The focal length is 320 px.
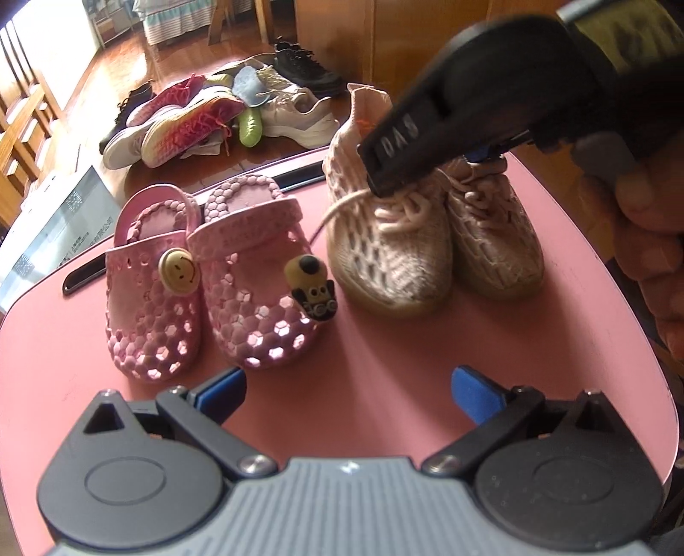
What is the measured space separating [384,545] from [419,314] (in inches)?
5.46

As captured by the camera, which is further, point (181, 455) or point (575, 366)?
point (575, 366)

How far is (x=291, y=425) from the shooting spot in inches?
6.35

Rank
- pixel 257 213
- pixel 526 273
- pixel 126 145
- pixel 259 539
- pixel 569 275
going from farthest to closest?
pixel 126 145, pixel 569 275, pixel 526 273, pixel 257 213, pixel 259 539

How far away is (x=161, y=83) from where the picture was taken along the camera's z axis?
3.233ft

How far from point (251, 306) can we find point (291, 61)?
2.818 feet

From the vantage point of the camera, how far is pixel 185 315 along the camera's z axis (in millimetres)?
164

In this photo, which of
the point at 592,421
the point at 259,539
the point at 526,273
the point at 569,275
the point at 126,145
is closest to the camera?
the point at 259,539

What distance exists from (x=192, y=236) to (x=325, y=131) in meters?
0.55

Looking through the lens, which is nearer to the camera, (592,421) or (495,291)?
(592,421)

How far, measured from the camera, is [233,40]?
1134 millimetres

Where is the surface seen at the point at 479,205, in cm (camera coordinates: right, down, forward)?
(7.8, -5.4, 17.5)

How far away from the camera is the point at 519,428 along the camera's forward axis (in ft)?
0.24

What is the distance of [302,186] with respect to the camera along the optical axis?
240mm

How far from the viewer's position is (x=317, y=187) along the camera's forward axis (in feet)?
0.78

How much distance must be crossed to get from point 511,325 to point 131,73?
2045mm

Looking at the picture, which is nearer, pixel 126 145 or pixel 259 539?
pixel 259 539

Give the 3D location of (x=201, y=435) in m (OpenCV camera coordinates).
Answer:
(-0.038, 0.036, 0.070)

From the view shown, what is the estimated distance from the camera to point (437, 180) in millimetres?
172

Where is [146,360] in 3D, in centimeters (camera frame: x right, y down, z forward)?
(-11.0, 3.6, 14.4)

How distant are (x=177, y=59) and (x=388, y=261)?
1.79 metres

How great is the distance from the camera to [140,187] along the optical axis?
62.7cm

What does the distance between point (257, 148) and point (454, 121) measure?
711 millimetres
